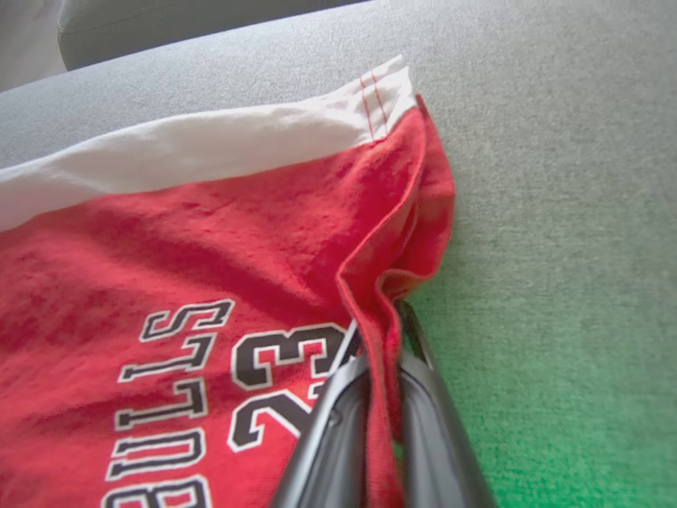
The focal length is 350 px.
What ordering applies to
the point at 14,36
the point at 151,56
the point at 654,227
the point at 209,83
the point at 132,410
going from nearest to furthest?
the point at 654,227 → the point at 132,410 → the point at 209,83 → the point at 151,56 → the point at 14,36

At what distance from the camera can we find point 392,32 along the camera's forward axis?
15.5cm

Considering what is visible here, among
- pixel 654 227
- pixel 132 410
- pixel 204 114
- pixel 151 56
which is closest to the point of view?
pixel 654 227

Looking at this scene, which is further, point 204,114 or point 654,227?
point 204,114

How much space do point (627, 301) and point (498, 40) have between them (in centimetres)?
11.0

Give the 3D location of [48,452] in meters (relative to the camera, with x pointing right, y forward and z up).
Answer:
(-0.086, 0.105, -0.059)

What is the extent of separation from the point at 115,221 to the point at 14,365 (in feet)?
0.198

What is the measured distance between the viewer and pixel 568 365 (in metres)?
0.078

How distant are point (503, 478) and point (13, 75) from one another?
178.0 cm

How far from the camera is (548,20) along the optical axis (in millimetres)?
132

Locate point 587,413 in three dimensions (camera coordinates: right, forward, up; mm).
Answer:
(58, 72, -37)

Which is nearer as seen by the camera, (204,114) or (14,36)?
(204,114)

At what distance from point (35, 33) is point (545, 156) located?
188.7 centimetres

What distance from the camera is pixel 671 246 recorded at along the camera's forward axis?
81mm

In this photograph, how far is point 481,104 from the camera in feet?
0.397

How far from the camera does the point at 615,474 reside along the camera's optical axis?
66 millimetres

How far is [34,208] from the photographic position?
6.26 inches

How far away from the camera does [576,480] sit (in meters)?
0.068

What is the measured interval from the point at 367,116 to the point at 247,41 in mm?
98

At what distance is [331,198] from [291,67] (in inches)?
3.10

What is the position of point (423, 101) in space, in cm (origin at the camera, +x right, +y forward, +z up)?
(3.1, 13.0, 5.6)

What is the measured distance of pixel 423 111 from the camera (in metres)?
0.124

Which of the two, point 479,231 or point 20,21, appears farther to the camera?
point 20,21
